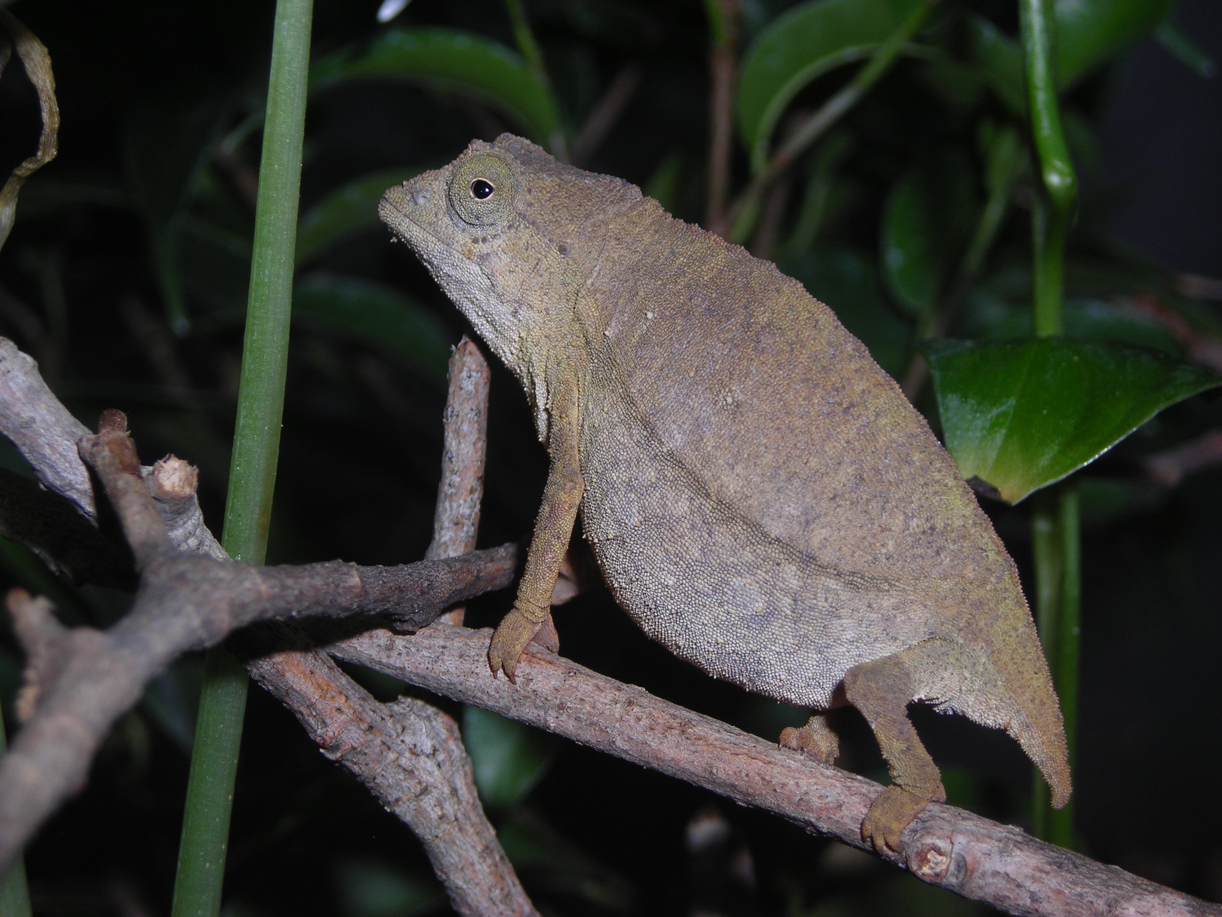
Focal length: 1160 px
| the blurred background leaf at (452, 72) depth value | 5 inches |
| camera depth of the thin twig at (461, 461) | 3 inches |
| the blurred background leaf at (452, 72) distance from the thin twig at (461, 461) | 2 inches |
